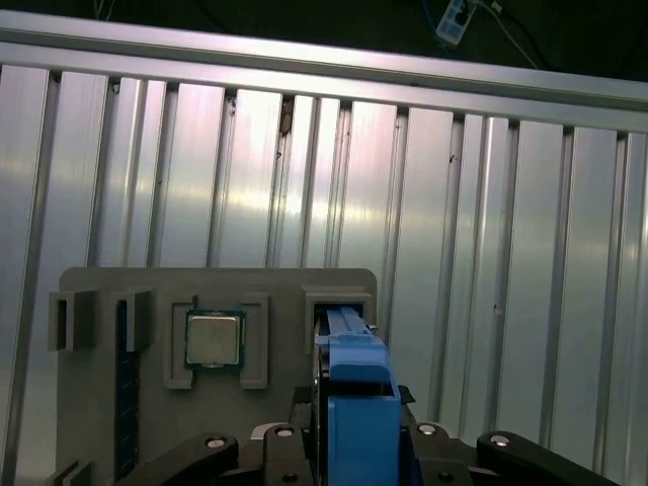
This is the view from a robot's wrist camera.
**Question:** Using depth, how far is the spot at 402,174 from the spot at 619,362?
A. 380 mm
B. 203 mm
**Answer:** B.

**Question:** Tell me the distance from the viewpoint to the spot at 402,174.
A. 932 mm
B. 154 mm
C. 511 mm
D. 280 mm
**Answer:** D.

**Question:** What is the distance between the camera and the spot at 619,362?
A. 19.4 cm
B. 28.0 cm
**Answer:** B.

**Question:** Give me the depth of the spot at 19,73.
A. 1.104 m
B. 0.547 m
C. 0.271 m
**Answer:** C.

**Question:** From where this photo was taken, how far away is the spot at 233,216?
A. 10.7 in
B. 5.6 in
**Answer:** A.

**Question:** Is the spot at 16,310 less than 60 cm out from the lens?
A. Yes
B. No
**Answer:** A.

